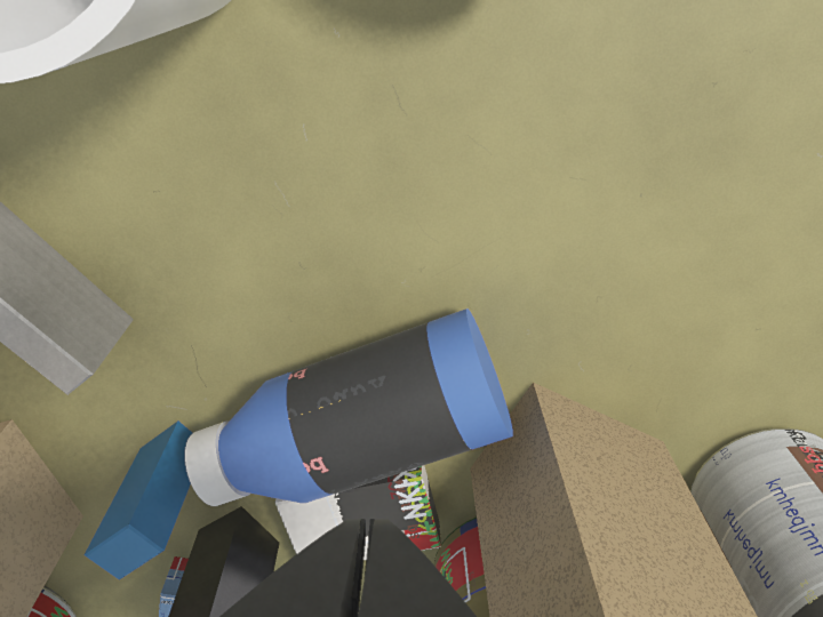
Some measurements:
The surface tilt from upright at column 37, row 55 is 90°.
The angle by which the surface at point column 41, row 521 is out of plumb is 0°.
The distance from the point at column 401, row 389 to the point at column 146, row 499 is 10.3 cm.
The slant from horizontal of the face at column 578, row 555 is 90°.
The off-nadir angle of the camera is 28°.
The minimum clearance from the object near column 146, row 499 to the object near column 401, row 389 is 1.0 cm.
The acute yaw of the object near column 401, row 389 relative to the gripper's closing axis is 22°.
